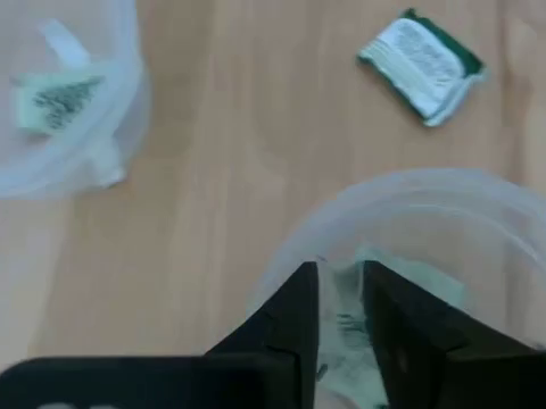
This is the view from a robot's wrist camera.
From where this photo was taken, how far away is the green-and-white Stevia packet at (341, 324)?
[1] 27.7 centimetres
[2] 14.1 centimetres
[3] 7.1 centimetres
2
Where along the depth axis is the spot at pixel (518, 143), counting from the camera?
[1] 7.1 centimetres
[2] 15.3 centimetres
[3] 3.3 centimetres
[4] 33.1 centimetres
2
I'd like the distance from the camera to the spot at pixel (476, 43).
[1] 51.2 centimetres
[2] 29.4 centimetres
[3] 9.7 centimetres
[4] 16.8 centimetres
4
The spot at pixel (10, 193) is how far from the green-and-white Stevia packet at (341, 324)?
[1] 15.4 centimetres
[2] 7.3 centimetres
1
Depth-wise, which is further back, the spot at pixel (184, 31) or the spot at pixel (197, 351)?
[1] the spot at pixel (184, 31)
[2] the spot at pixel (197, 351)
1
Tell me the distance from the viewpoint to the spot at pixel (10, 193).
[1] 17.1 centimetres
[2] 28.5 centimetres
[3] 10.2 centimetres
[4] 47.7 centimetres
1
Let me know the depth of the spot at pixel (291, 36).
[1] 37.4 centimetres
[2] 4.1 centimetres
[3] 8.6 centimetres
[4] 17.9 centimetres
4
